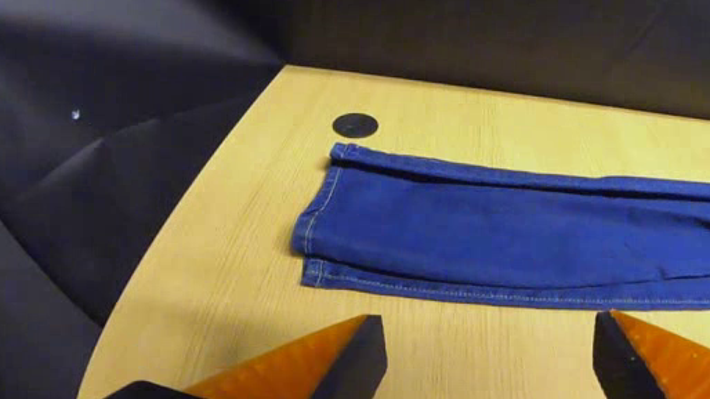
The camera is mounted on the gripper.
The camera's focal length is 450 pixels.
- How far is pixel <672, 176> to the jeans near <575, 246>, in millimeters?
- Approx. 219 mm
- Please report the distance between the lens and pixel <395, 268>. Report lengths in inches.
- Approx. 14.6 in
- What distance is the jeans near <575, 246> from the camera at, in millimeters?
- Approx. 376 mm
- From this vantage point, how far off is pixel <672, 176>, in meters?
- Approx. 0.450 m
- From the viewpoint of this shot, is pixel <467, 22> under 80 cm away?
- Yes
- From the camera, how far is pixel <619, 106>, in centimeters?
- Approx. 55.0 cm
